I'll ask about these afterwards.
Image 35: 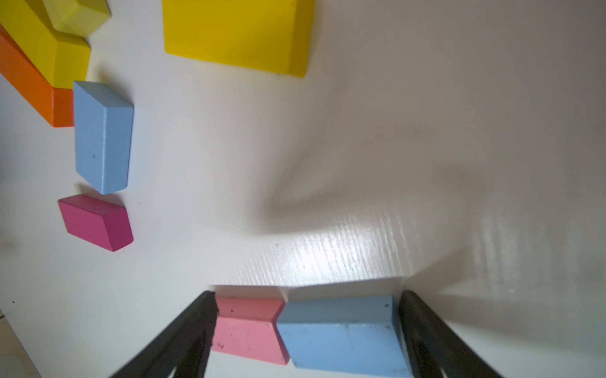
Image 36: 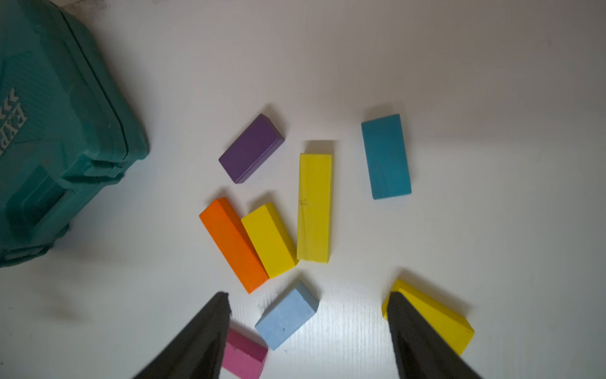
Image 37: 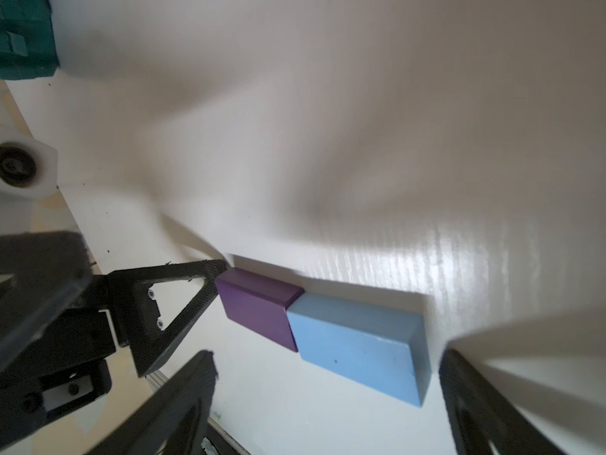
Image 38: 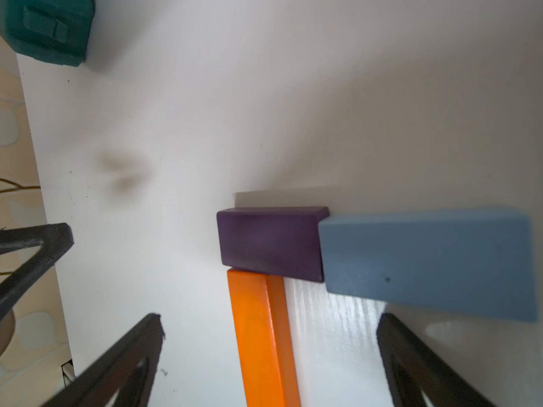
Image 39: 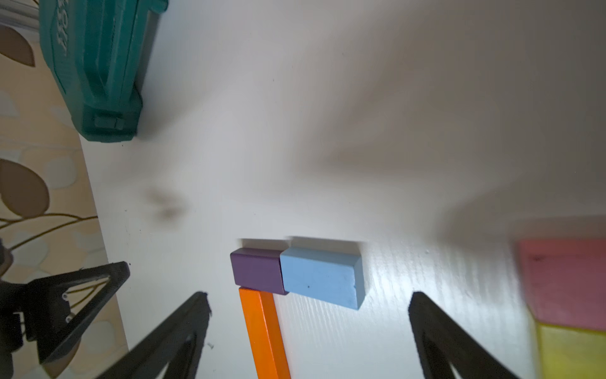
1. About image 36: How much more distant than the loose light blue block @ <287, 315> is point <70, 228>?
7.5 cm
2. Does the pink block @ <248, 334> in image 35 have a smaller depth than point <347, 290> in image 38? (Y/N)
N
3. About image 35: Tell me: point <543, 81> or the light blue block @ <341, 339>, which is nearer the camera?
point <543, 81>
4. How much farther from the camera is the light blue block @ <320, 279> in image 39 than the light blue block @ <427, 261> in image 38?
6.8 cm
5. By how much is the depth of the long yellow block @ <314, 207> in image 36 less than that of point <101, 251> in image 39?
29.4 cm
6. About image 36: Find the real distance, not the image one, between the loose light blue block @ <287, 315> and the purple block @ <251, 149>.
15.0 cm
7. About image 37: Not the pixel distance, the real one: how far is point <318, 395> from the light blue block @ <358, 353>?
7.9 cm
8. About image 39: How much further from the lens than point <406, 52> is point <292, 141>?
4.4 cm
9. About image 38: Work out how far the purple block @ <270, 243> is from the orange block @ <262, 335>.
5.1 cm
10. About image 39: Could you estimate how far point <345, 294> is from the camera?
13.8 cm
